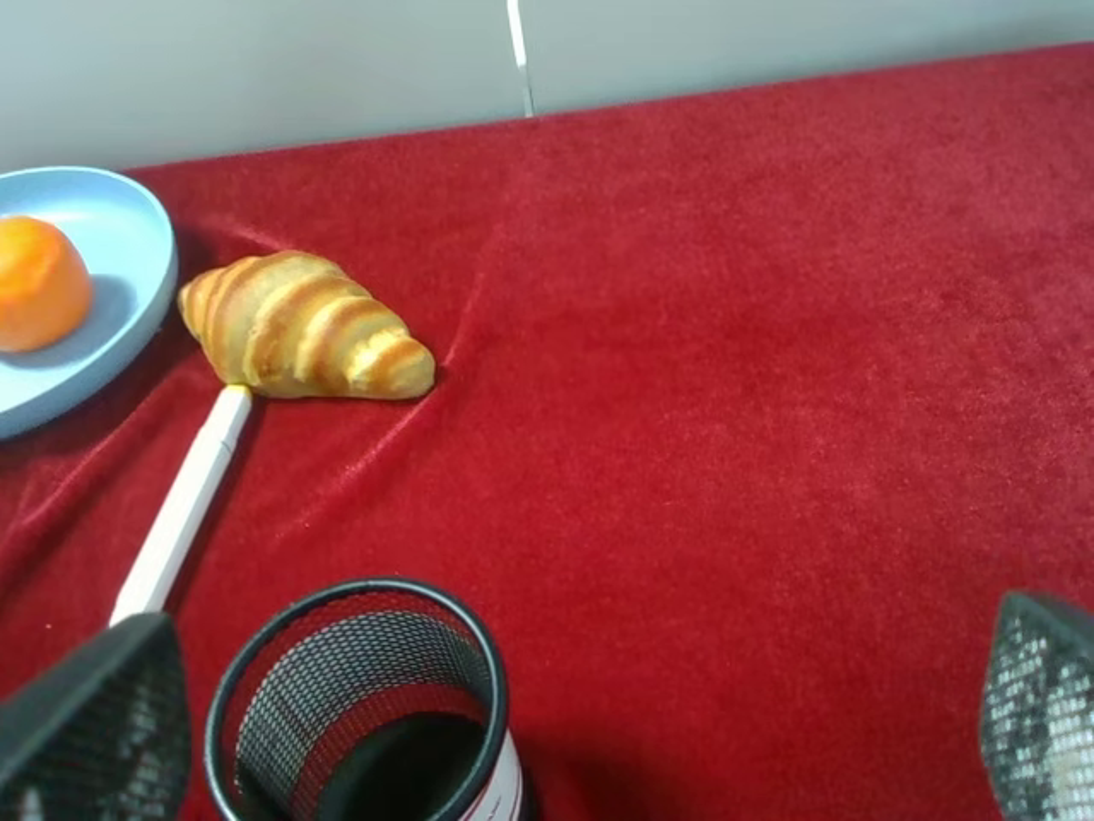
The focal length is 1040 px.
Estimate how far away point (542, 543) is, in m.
0.443
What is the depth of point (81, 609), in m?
0.440
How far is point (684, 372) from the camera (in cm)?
50.6
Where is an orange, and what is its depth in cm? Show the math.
Position in the image: (43, 272)
Edges: (46, 223), (46, 346)
Apparent size = 346 - 223 = 123 px
True size: about 6.2 cm
Depth = focal length * true size / apparent size = 1040 * 6.2 / 123 = 52.4 cm
